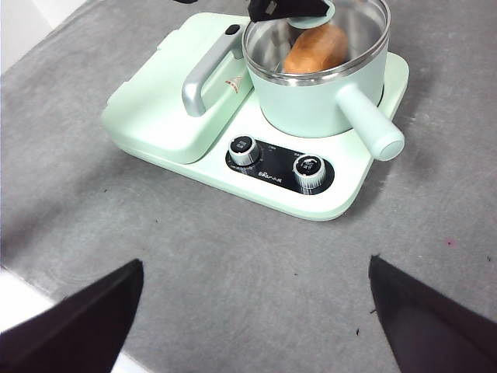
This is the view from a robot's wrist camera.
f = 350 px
1. How far is the potato at x=314, y=48 from me, looking through this camera?
It's about 369 mm away.
2. How far must the end effector travel sideways and vertically to aim directly at the potato at x=314, y=48?
It needs 63 mm to the right and 73 mm up.
